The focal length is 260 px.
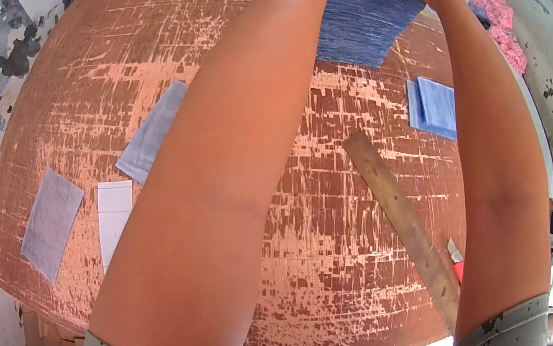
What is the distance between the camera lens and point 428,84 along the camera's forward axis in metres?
0.422

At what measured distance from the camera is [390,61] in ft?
1.487

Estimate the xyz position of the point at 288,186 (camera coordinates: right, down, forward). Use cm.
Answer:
(1.6, 1.9, 35.7)

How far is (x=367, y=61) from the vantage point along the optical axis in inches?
16.85

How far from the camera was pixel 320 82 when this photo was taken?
41.4cm

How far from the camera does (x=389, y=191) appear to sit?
369 mm

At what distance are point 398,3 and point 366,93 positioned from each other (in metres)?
0.173

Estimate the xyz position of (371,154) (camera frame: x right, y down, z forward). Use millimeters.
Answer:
(150, -28, 385)

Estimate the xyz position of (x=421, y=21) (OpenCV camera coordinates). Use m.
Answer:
(0.392, -0.398, 0.520)

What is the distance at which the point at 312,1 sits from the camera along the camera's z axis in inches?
6.67

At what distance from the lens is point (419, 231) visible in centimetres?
35.6

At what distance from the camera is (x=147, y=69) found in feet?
1.275

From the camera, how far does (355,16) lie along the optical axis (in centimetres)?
32.8
